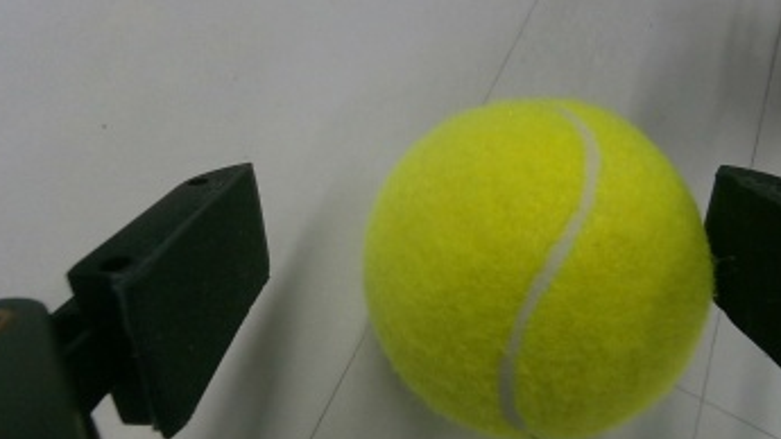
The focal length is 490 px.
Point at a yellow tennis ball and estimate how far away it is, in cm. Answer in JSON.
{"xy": [539, 272], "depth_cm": 7.0}
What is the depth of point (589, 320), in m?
0.070
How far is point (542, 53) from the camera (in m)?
0.170
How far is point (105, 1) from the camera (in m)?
0.136
